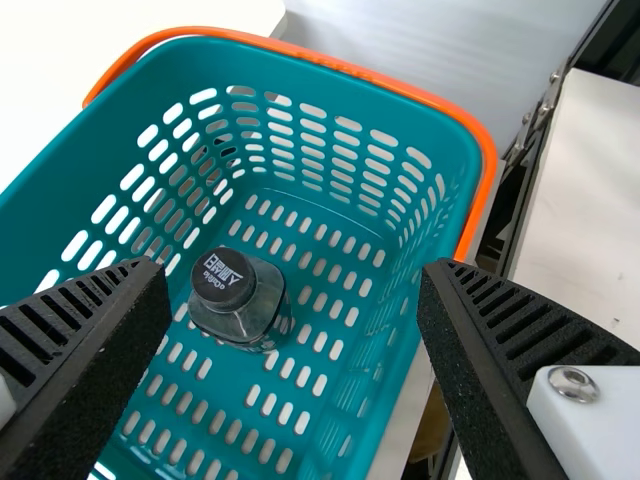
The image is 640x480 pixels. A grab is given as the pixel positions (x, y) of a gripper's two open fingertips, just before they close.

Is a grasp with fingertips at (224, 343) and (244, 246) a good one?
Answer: Yes

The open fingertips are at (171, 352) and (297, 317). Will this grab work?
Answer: No

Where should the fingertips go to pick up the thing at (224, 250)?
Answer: [[209, 341], [258, 247]]

